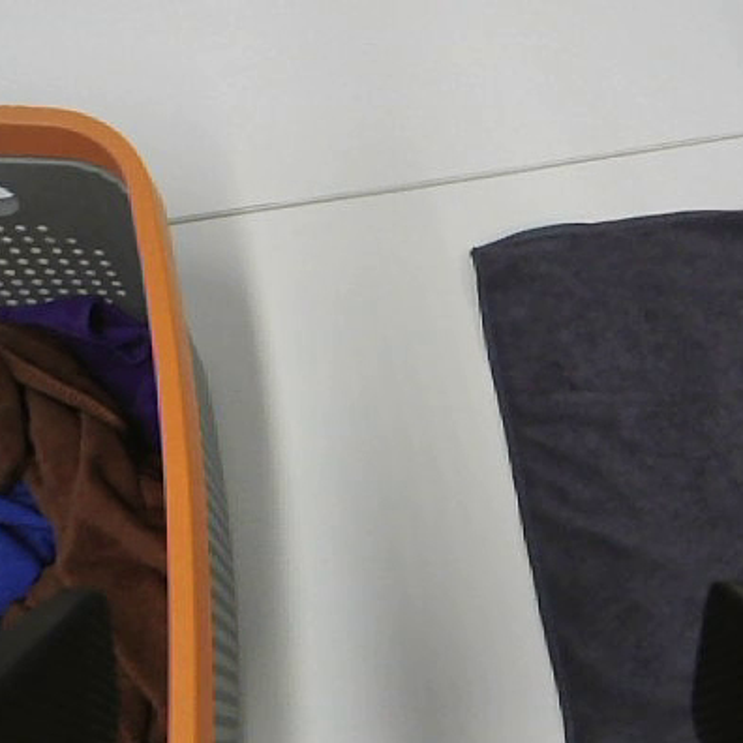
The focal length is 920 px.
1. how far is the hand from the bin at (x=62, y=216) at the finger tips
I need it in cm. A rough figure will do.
37 cm
